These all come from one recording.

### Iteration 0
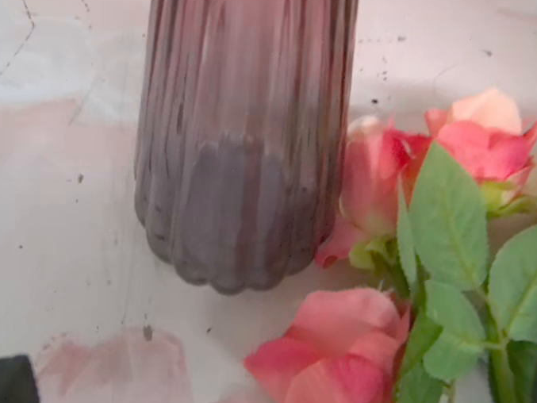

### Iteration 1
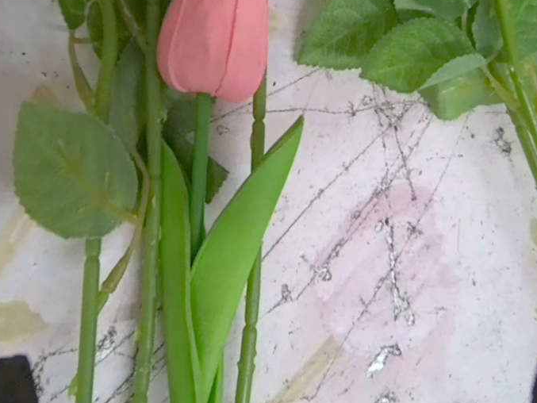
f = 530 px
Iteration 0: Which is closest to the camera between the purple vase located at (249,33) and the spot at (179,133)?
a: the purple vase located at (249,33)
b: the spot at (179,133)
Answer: a

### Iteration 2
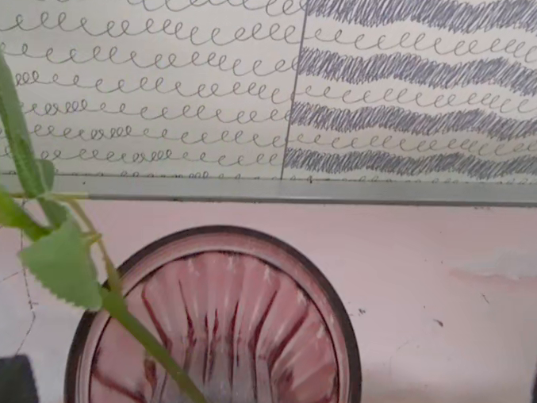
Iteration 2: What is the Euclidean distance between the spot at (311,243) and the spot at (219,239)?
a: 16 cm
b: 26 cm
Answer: b
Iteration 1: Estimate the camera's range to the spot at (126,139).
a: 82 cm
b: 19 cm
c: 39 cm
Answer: b

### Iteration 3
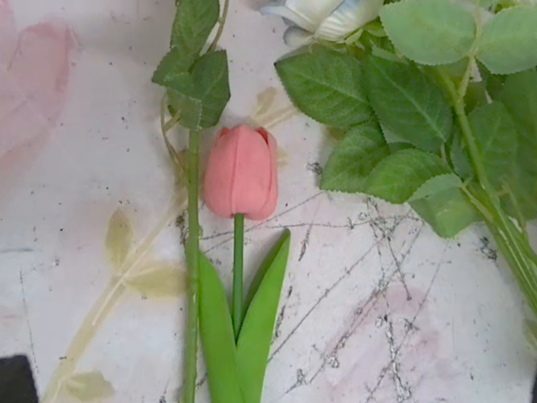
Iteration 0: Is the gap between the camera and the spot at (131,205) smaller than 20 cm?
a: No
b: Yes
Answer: a

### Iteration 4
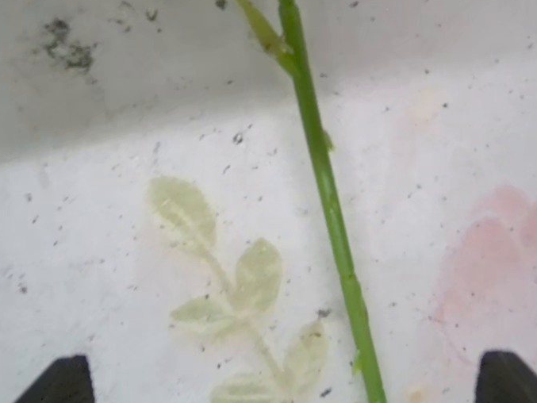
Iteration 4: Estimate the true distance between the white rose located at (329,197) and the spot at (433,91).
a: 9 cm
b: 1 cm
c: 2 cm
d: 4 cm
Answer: d
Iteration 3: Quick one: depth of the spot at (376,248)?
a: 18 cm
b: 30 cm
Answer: b
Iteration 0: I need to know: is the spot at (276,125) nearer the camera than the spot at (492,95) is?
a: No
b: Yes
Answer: b
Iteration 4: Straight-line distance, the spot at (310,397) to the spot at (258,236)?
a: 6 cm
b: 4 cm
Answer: a
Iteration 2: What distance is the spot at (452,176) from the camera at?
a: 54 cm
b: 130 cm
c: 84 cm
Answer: a
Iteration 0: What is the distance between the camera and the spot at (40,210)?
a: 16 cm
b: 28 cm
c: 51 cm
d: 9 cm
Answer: b
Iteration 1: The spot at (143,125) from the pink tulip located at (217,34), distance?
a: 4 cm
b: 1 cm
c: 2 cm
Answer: a
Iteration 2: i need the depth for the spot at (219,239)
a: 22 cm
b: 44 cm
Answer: a
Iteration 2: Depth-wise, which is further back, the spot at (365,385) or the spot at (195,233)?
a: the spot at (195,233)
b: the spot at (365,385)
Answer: b
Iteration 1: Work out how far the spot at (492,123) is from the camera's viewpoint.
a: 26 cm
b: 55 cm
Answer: a
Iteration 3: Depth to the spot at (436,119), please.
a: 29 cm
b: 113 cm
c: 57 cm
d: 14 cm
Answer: a
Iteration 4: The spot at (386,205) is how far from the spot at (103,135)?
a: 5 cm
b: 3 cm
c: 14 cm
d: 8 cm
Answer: d
